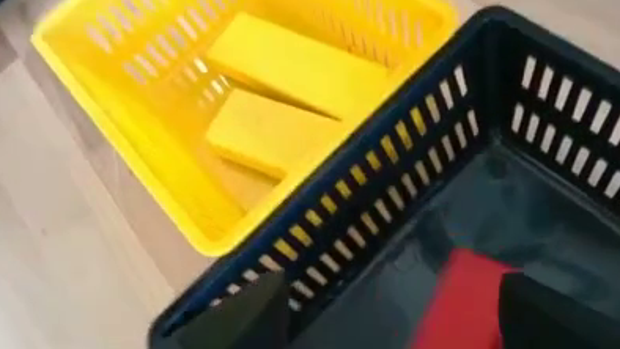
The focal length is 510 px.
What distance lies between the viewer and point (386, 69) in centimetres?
21.4

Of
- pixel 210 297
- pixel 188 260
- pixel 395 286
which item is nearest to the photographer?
pixel 210 297

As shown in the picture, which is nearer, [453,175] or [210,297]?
[210,297]

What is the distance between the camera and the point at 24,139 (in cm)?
29.6

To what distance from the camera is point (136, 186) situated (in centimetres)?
25.4

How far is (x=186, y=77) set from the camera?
0.264 m

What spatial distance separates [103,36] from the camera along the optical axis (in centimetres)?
24.5

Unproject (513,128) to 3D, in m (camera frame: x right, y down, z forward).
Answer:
(0.077, -0.018, 0.189)

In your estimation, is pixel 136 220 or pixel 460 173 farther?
pixel 136 220

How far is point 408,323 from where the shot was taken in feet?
0.593

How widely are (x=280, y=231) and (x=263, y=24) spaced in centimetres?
12.5

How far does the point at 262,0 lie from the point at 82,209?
140 millimetres

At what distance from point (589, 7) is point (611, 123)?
0.092 metres

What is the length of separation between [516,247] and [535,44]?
0.072 meters

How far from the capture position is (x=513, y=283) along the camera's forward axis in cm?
9.8

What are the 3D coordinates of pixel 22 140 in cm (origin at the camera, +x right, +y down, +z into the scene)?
(-16.0, -1.8, 29.7)

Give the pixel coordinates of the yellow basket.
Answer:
(129, 109)

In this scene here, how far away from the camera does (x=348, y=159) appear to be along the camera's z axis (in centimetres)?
16.1
